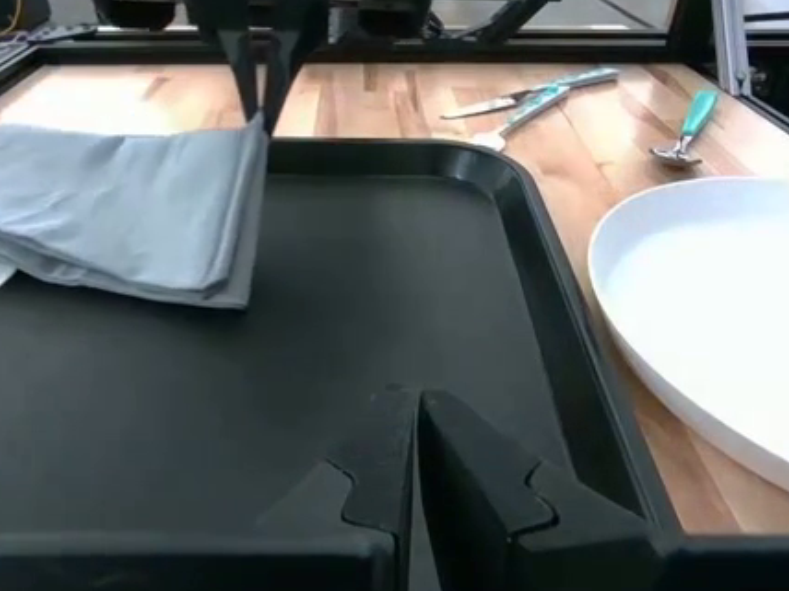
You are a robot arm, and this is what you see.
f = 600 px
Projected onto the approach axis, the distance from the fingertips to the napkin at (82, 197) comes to 0.23 meters.
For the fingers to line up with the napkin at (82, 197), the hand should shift 0.17 meters to the left.
